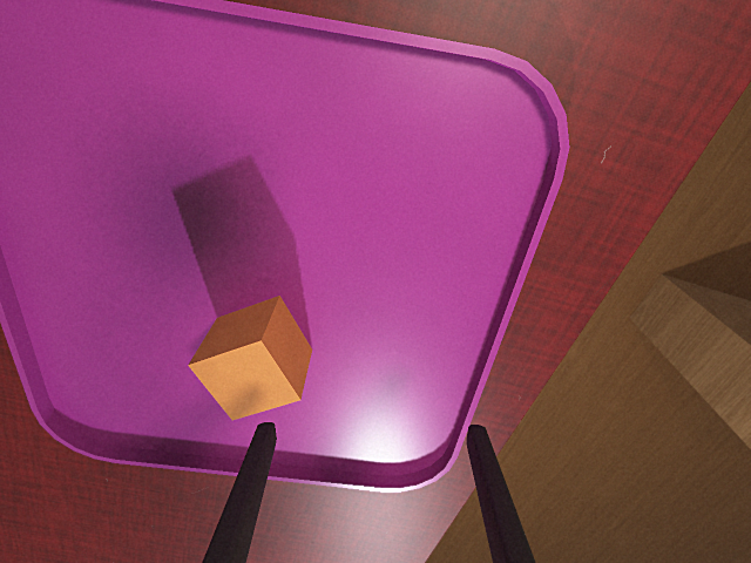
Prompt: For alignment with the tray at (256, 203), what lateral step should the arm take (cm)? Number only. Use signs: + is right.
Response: -5.5

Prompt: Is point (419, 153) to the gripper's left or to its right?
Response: right

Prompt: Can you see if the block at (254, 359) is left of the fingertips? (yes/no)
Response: yes

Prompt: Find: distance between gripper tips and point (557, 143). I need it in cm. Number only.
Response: 13.9

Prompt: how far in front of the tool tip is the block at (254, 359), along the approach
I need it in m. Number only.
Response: 0.046

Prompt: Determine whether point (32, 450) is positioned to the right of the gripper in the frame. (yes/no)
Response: no

